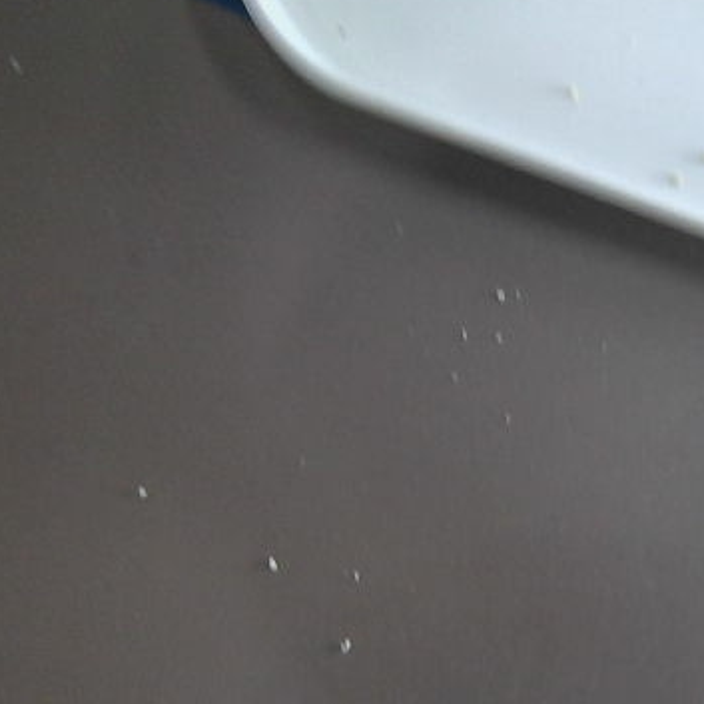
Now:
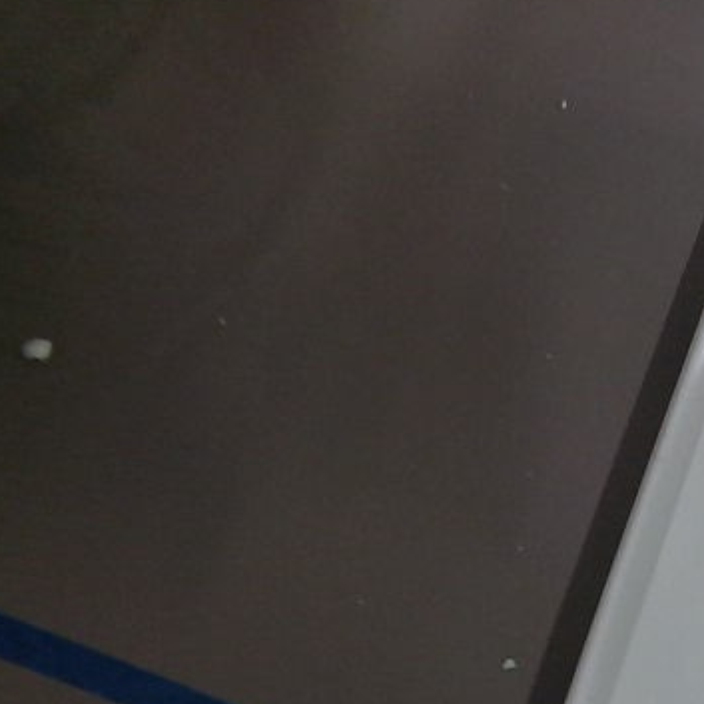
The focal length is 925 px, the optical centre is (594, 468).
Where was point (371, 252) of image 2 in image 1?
out of view
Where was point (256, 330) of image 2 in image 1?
out of view
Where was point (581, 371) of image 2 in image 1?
out of view
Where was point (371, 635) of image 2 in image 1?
out of view
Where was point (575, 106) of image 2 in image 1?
out of view
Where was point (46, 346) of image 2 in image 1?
out of view
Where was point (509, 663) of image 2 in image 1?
out of view
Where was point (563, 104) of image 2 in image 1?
out of view
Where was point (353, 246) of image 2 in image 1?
out of view
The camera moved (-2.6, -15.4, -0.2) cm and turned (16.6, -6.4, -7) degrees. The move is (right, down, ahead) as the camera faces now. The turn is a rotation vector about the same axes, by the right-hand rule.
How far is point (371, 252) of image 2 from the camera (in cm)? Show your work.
Same point in image 1: out of view, so can't triangulate
Estimated depth ≈ 27.1 cm
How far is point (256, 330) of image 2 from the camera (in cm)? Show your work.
Same point in image 1: out of view, so can't triangulate
Estimated depth ≈ 25.7 cm
